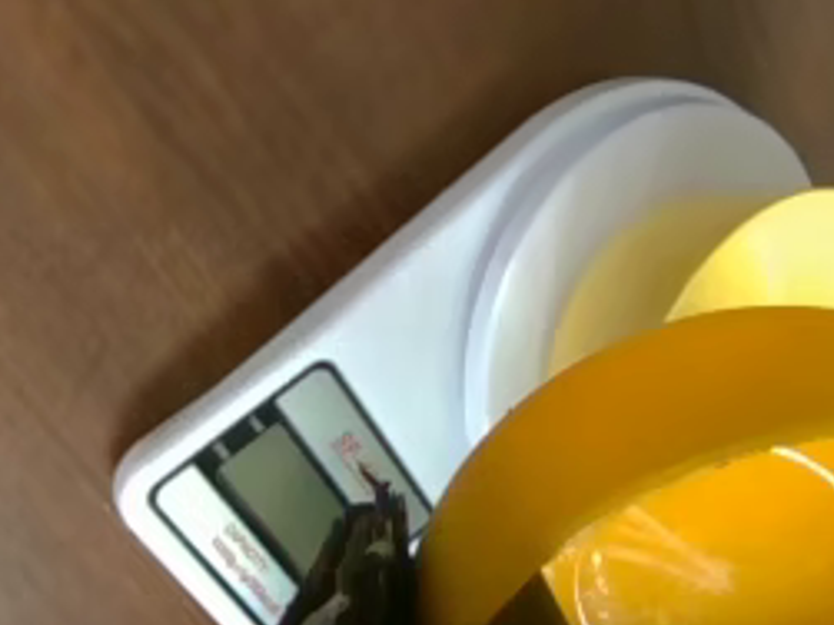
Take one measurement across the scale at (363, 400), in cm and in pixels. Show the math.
Actual size ≈ 20.3 cm
Edges: (177, 574), (738, 111)
Apparent size = √((738 − 177)² + (574 − 111)²) = 727 px
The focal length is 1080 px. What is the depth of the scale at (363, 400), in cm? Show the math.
Distance from the camera = focal length × actual size ÷ apparent size = 1080 × 20.3 ÷ 727 = 30.2 cm
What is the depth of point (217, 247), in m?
0.276
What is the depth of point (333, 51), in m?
0.284
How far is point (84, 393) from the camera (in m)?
0.263
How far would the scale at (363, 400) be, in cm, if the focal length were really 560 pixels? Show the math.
Distance from the camera = focal length × actual size ÷ apparent size = 560 × 20.3 ÷ 727 = 15.6 cm
